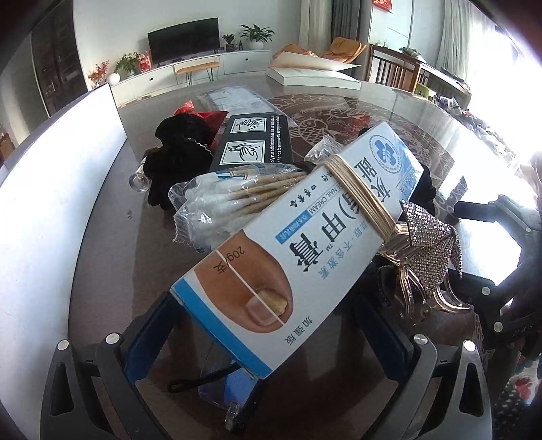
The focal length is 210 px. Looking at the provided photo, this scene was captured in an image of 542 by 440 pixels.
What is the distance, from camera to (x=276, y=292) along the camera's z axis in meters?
0.06

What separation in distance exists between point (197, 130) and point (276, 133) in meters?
0.07

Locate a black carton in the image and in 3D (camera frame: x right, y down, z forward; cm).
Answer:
[254,139], at (-0.9, -7.5, 15.0)

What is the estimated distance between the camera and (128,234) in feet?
0.47

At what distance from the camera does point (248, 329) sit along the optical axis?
0.185ft

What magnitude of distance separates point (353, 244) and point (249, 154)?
99 mm

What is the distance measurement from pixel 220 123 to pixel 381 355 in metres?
0.23

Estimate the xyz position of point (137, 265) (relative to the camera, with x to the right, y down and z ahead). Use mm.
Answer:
(-91, 21, 127)

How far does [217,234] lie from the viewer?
0.08m

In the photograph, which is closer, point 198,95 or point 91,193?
point 91,193

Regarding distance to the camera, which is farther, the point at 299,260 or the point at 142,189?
the point at 142,189

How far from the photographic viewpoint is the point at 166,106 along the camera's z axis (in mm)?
308

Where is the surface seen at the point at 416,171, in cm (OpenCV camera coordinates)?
(8.8, -3.8, 9.5)

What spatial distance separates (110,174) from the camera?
0.629 ft

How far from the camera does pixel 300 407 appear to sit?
8.0cm

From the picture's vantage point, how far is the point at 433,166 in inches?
8.08

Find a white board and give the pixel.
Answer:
(50,189)

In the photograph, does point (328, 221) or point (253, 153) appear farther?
point (253, 153)

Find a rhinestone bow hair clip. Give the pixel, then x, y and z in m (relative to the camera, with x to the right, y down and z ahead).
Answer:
(427, 250), at (0.075, 0.007, 0.076)

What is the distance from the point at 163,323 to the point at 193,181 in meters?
0.07
